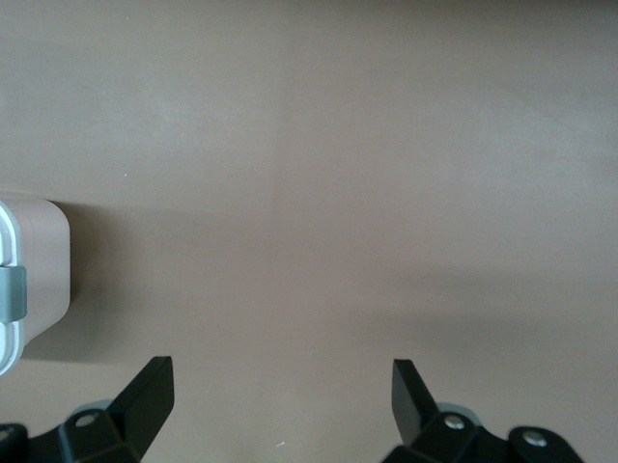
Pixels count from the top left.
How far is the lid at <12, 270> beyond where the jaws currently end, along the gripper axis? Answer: 25.3 centimeters
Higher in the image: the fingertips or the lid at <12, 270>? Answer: the lid at <12, 270>
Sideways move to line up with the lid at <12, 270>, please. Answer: left by 32.2 centimeters
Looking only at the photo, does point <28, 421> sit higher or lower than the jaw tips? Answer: lower
